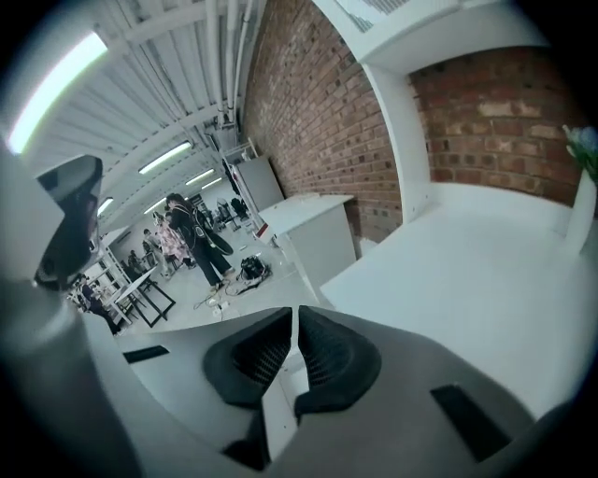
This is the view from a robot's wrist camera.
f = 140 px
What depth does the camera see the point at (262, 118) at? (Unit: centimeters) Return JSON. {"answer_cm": 157.2}
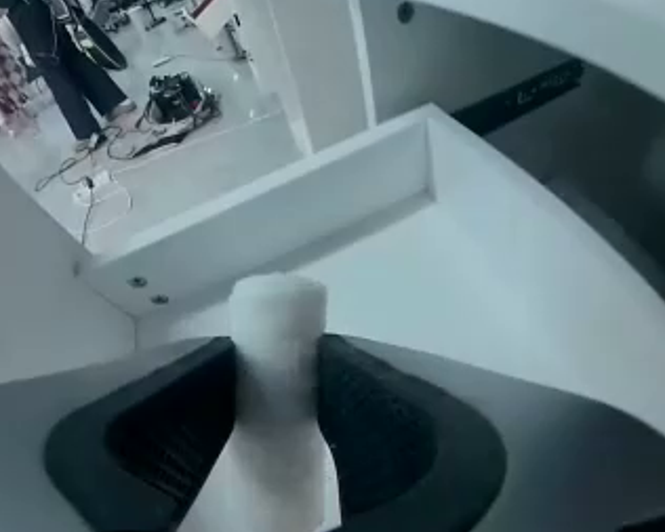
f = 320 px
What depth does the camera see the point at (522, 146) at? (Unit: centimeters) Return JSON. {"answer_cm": 30.5}
